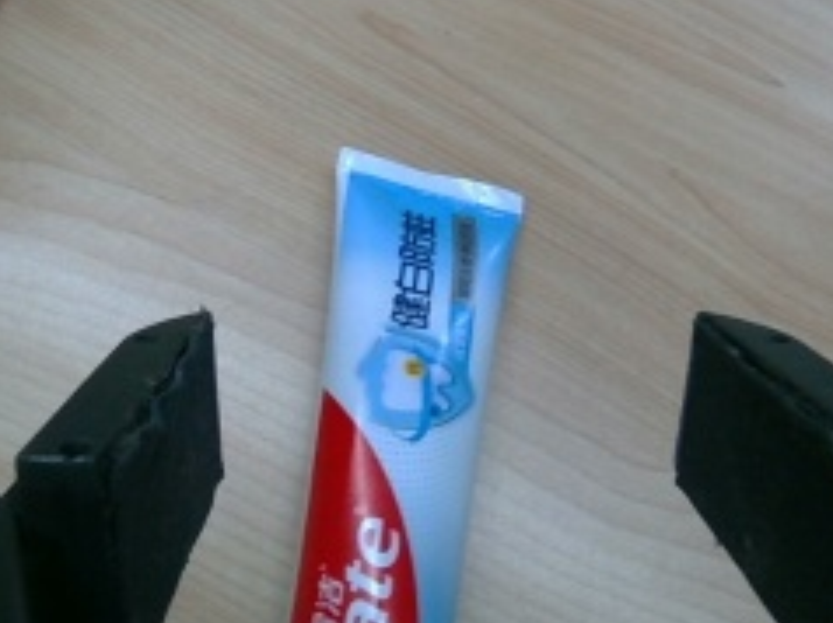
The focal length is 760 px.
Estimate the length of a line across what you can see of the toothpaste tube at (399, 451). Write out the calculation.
Physical size: about 3.9 cm
Edges: (320, 442), (473, 460)
Size in pixels = sqrt((473 - 320)^2 + (460 - 442)^2) = 154 px
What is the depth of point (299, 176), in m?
0.234
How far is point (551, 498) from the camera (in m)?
0.211
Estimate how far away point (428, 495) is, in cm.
18.0
